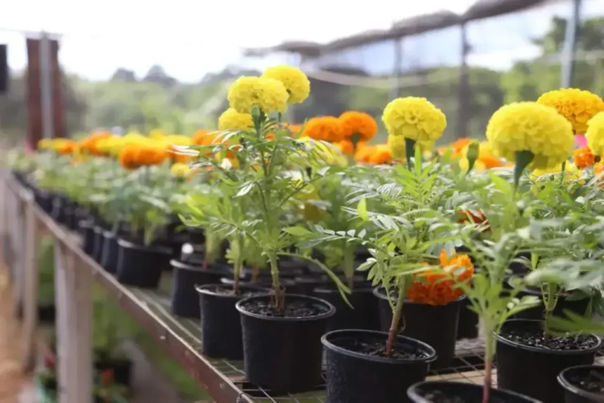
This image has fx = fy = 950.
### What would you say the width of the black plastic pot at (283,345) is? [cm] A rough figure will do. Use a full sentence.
Width-wise, the black plastic pot at (283,345) comes in at 12 centimeters.

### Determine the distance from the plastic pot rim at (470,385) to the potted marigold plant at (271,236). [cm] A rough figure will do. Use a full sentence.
In the real scene, the plastic pot rim at (470,385) and the potted marigold plant at (271,236) are separated by 33 centimeters, point to point.

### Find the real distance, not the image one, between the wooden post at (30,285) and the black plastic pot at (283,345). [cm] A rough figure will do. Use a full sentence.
The direct distance between the wooden post at (30,285) and the black plastic pot at (283,345) works out to 236 centimeters.

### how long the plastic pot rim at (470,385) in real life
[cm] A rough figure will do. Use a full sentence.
A ruler laid along the plastic pot rim at (470,385) would read about 14 centimeters.

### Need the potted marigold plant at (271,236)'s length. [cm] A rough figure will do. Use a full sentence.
The longest side of the potted marigold plant at (271,236) is approximately 40 centimeters.

